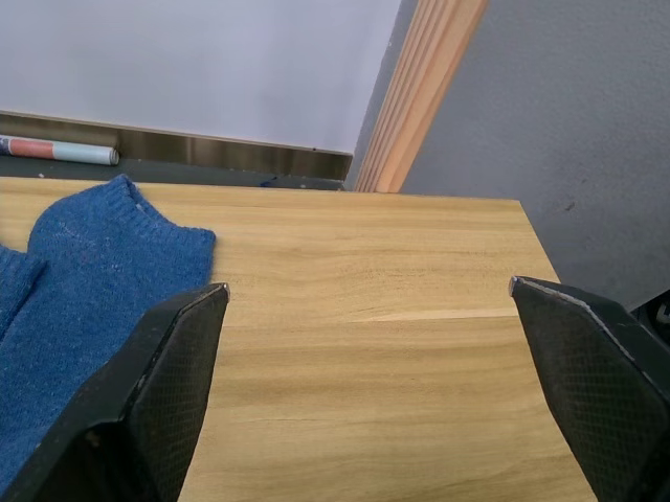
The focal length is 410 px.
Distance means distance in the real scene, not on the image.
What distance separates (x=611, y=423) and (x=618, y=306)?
21 mm

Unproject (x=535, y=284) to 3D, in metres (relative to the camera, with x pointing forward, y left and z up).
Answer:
(0.095, -0.047, -0.009)

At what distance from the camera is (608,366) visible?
6.8 cm

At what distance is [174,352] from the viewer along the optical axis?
0.070 m

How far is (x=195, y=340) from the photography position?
8.0 centimetres

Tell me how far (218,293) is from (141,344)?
0.032m

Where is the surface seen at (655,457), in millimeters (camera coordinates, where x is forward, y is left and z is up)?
(59, -47, -31)

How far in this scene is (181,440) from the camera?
0.238ft

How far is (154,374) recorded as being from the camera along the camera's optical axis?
2.49 inches

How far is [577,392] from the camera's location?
0.077 metres

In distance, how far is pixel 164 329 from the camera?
7.2cm

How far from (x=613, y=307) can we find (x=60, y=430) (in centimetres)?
9.4

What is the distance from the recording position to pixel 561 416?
8.3 cm

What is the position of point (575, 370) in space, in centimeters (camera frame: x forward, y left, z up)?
(7.8, -4.6, -2.4)

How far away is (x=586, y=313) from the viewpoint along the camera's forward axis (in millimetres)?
75
